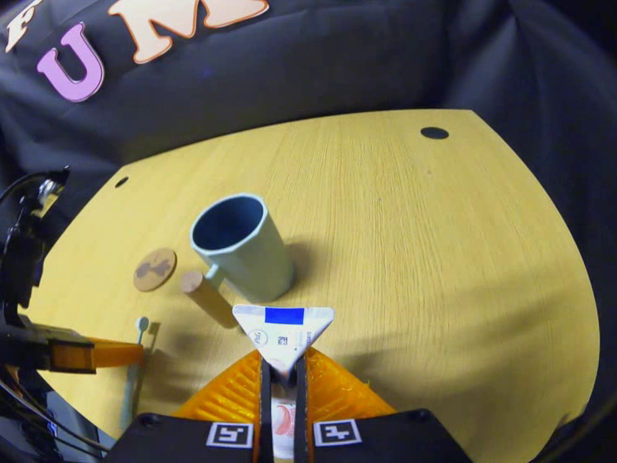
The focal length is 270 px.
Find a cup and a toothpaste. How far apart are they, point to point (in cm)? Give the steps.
Cup: pixel (237, 263), depth ~ 22.9 cm
Toothpaste: pixel (281, 330), depth ~ 12.9 cm
Gap across the image ~ 4.8 cm
Depth gap = 22.9 - 12.9 = 10.0 cm
Distance = sqrt(gap across the image**2 + depth gap**2) = sqrt(4.8**2 + 10.0**2) = 11.1 cm
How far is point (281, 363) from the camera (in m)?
0.12
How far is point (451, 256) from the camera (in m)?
0.25
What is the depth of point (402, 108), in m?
0.51
